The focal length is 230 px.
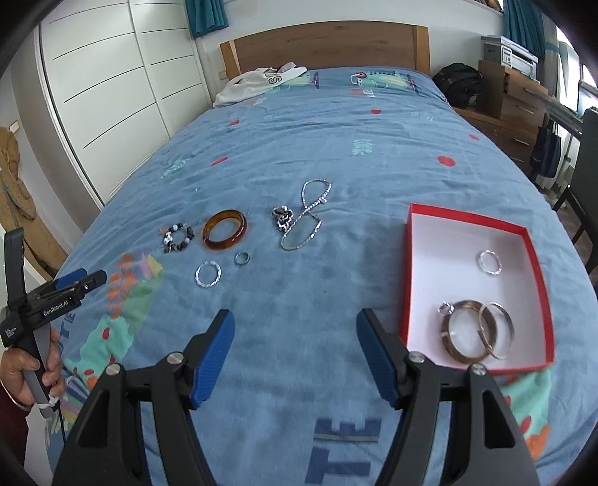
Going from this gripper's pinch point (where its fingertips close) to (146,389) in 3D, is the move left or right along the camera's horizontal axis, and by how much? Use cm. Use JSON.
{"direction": "left", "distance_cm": 5.4}

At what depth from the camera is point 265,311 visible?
0.835 feet

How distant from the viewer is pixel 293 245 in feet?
1.01

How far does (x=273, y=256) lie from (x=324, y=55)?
5.478ft

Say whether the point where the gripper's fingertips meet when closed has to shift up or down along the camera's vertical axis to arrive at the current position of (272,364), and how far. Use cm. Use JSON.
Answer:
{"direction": "down", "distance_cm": 7.7}

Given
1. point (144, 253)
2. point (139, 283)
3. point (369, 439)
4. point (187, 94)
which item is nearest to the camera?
point (369, 439)

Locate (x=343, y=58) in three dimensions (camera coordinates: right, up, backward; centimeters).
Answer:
(33.9, 137.0, -116.3)

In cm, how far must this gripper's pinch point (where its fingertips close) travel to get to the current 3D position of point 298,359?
10.8

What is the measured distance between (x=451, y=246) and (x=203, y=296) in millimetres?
344

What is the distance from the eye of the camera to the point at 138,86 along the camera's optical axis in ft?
2.87

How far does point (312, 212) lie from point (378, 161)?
207 millimetres

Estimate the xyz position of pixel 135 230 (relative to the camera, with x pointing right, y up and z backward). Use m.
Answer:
(-0.345, 0.046, -0.408)

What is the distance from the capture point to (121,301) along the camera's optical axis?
0.30m

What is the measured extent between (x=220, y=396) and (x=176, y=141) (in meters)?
0.99

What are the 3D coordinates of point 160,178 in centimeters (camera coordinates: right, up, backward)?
(-39.9, 21.8, -56.9)

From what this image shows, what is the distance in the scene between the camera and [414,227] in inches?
11.42

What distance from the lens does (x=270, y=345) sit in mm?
227

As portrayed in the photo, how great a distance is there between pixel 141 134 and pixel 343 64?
4.697ft

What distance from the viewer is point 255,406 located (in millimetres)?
186

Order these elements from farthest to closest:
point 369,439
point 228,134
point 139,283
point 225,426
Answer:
1. point 228,134
2. point 139,283
3. point 225,426
4. point 369,439

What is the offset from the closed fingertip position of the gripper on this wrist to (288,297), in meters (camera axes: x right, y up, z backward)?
(-0.009, -0.015, -0.131)

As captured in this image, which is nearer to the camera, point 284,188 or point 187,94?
point 284,188

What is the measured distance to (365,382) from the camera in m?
0.18

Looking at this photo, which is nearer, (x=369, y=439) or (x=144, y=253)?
(x=369, y=439)

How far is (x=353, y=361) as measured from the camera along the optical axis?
19.9 centimetres

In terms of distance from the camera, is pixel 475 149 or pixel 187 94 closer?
pixel 475 149

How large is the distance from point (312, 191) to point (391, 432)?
1.174ft
